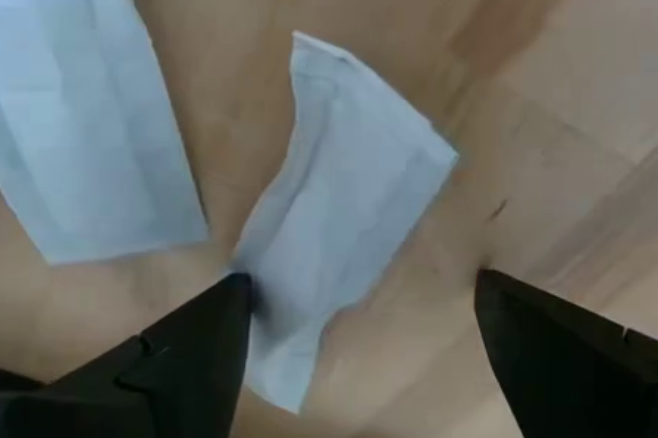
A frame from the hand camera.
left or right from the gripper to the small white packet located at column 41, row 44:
left
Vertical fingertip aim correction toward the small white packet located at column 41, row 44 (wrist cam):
up
